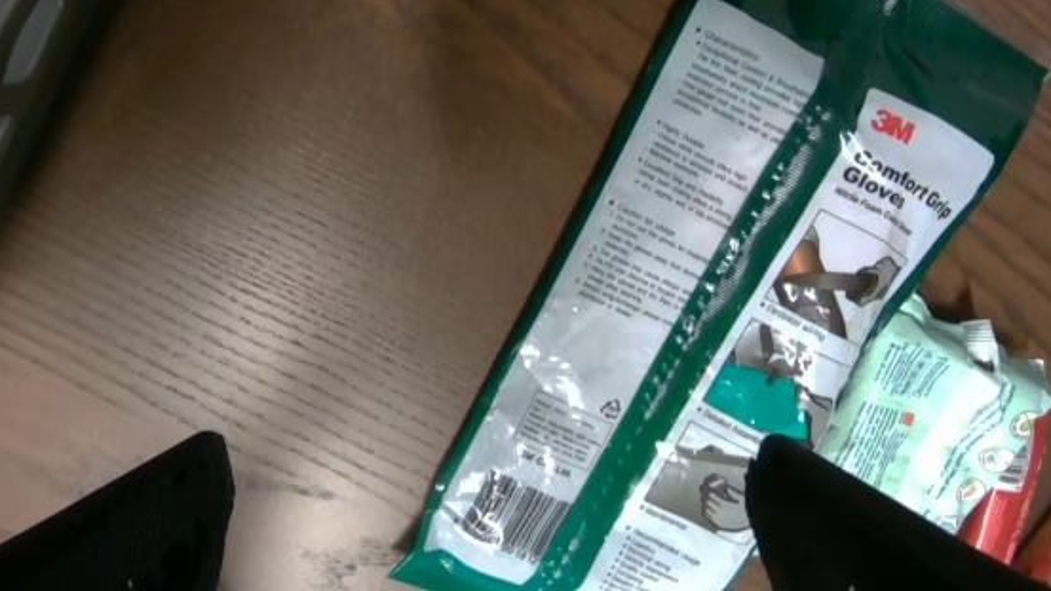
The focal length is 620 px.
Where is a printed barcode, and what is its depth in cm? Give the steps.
Location: (515, 515)
Edge pixels: (476, 499), (552, 534)
Size in pixels = sqrt((552 - 476)**2 + (534 - 499)**2) = 84 px
Real size ~ 3.5 cm
Depth = focal length * real size / size in pixels = 620 * 3.5 / 84 = 25.8 cm
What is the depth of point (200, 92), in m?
0.22
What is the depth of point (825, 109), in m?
0.22
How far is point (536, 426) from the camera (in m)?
0.24
